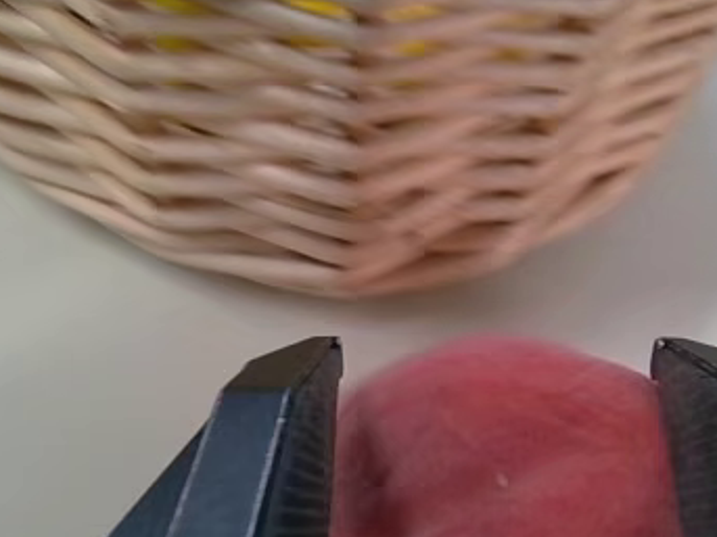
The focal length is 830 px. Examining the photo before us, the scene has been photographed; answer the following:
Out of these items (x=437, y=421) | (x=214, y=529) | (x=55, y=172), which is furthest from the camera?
(x=55, y=172)

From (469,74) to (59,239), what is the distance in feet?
0.31

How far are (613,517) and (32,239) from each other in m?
0.13

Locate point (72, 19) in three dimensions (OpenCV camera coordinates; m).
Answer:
(-0.041, -0.035, 0.123)

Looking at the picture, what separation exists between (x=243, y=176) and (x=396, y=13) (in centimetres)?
4.1

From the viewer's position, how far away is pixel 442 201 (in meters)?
0.14

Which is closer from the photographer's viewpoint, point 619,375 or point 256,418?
point 256,418

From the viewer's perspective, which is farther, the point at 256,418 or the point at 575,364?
the point at 575,364

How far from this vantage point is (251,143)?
0.432 feet

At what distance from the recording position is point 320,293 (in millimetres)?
163

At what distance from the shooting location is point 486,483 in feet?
0.29

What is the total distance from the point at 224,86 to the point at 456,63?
0.111 feet

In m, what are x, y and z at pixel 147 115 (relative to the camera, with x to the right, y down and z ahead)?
(-0.033, -0.024, 0.134)

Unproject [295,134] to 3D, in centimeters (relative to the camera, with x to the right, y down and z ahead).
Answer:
(-0.9, -2.0, 12.9)

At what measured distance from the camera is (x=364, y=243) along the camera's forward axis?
150 mm

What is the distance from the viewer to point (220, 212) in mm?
147

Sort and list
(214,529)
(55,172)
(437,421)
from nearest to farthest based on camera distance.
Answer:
(214,529), (437,421), (55,172)

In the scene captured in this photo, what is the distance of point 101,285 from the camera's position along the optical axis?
0.551ft

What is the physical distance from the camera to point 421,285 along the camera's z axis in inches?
6.47

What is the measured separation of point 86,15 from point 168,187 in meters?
0.03

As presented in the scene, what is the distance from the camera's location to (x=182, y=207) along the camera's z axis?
14.9 centimetres

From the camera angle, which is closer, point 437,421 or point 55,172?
point 437,421

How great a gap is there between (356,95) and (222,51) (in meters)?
0.02
